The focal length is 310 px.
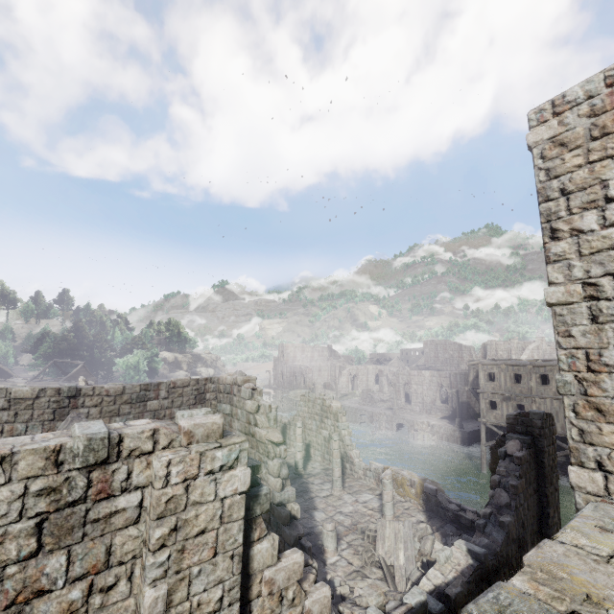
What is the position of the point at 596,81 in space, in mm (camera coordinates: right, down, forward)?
(4236, -3309, 4496)

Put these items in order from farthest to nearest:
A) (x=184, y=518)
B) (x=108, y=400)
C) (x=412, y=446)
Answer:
(x=412, y=446), (x=108, y=400), (x=184, y=518)

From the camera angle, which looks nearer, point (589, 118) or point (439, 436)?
point (589, 118)

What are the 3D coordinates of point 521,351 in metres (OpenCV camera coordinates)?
(44.66, 9.29, 63.94)

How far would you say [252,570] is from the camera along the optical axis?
4.81 meters

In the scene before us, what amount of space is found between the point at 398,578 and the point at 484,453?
79.9ft

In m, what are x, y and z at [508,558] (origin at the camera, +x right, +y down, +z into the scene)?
(6.44, 8.04, 9.80)

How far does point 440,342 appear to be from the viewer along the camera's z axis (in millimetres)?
69250

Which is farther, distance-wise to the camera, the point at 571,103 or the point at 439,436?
the point at 439,436

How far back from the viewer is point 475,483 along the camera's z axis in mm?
27297

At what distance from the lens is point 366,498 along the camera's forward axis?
1719 centimetres

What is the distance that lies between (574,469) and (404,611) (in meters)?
4.70

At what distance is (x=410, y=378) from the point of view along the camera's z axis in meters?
51.5

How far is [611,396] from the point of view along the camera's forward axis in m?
4.14

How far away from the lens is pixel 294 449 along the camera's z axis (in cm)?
2534

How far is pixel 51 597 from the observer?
341 cm

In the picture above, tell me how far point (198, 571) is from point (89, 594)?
1.21 meters

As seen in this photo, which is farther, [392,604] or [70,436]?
[392,604]

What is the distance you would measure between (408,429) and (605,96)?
152ft

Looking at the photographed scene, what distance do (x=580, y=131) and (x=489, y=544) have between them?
11.2 meters

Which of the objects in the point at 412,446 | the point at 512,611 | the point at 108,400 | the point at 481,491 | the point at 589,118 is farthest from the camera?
the point at 412,446

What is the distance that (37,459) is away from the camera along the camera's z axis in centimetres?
346

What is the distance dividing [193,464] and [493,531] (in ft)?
35.7
